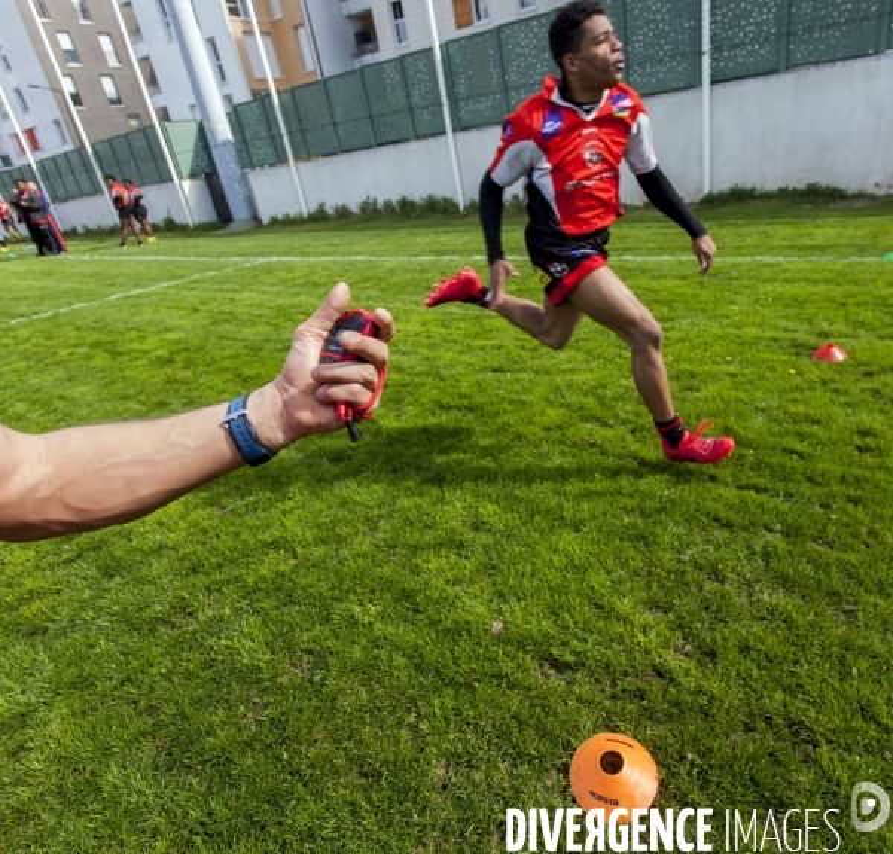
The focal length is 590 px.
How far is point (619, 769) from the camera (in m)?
1.858
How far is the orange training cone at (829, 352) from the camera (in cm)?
446.5
